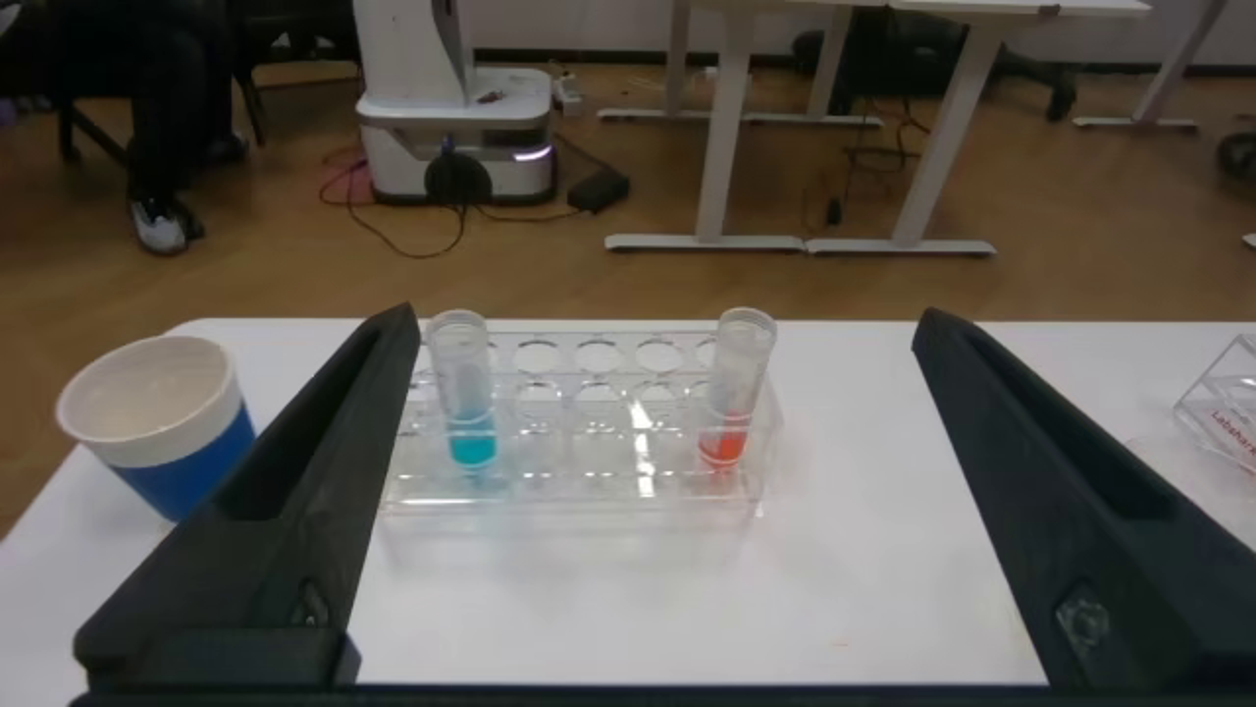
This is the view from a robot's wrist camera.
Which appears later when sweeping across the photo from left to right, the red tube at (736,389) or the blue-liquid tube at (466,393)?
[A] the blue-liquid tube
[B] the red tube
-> B
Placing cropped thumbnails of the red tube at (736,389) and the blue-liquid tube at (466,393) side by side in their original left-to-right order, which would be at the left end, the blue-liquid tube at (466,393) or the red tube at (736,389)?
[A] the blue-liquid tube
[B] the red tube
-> A
